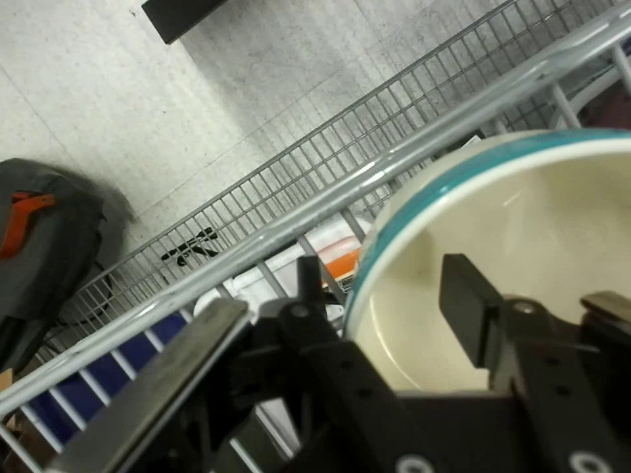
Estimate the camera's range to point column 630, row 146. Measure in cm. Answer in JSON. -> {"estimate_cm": 11.4}
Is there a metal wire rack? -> Yes
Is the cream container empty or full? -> Empty
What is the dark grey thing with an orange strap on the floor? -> A bag, likely a backpack
